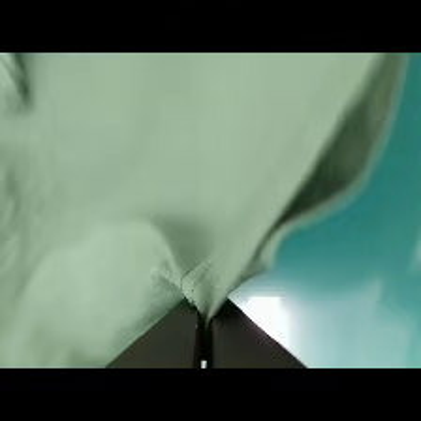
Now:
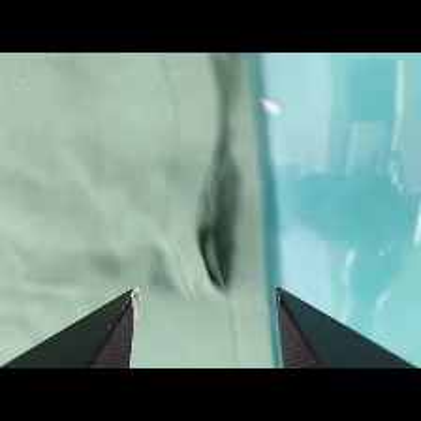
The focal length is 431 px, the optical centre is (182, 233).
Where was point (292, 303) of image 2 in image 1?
on the gripper
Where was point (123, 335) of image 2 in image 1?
on the gripper
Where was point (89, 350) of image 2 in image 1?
on the gripper
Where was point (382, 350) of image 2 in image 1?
on the gripper
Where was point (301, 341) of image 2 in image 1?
on the gripper
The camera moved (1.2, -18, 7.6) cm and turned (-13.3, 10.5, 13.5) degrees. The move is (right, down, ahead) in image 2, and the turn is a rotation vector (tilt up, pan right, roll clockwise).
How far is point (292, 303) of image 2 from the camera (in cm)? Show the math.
Match in image 1: it moves with the camera, so can't triangulate
Depth by eye ≈ 15.4 cm
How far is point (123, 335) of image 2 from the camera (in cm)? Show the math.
Match in image 1: it moves with the camera, so can't triangulate
Depth by eye ≈ 14.6 cm
